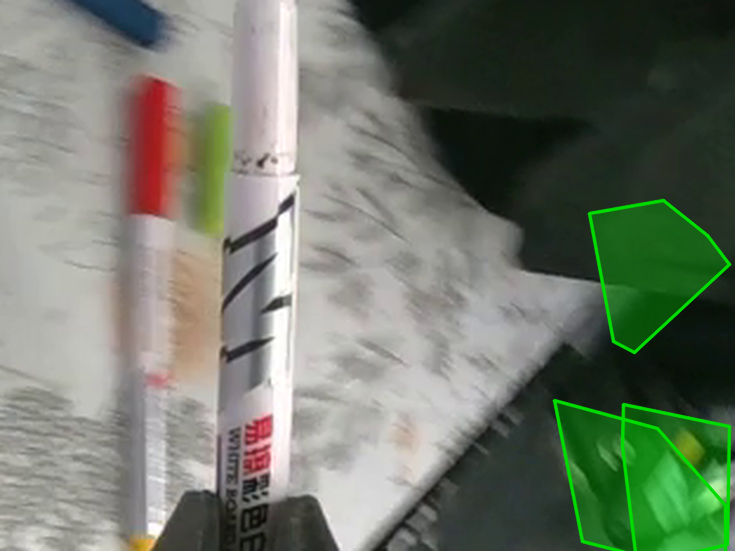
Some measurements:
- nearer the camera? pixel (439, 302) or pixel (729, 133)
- pixel (729, 133)
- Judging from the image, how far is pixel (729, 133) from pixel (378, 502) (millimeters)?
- about 250 millimetres
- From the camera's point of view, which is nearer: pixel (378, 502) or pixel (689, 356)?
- pixel (378, 502)
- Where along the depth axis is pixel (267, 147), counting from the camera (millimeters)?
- about 125 millimetres
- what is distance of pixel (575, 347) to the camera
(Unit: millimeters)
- about 462 millimetres
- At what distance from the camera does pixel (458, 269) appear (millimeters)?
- about 409 millimetres
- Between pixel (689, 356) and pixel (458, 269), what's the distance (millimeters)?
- about 142 millimetres
